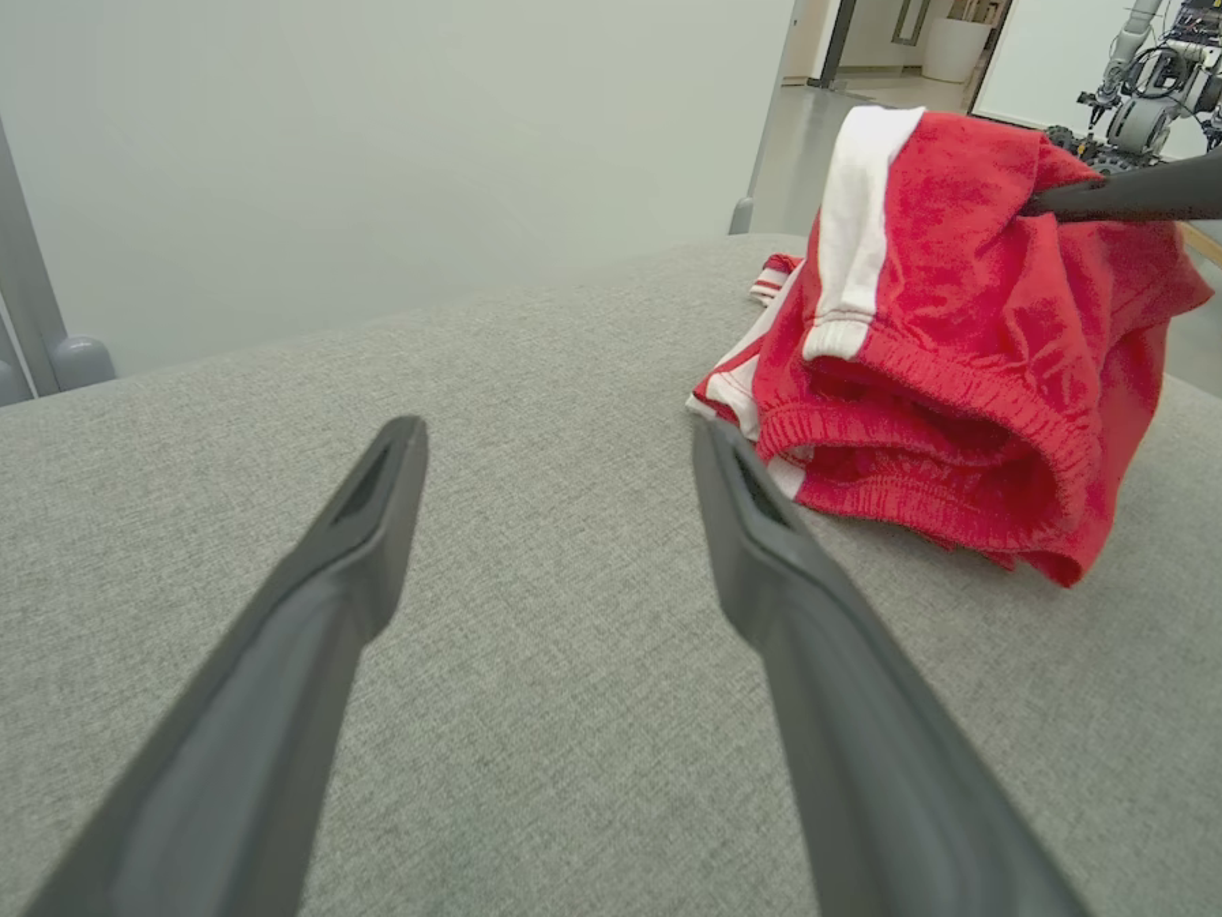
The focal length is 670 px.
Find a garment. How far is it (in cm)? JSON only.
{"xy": [936, 383], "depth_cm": 21.4}
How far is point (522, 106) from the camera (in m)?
0.739
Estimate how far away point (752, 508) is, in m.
0.087
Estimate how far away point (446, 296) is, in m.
0.794
